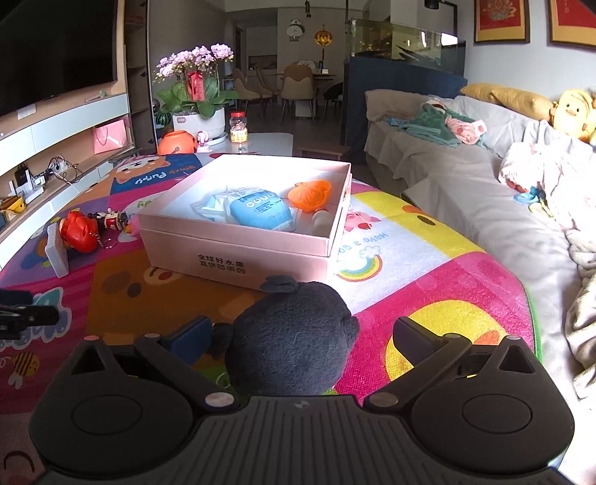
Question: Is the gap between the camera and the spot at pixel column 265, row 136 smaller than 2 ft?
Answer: Nope.

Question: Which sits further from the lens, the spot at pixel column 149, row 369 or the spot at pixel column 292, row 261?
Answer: The spot at pixel column 292, row 261.

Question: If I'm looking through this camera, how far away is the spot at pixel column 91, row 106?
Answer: 5.0 ft.

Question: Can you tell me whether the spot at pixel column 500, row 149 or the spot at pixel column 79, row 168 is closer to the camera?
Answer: The spot at pixel column 500, row 149.

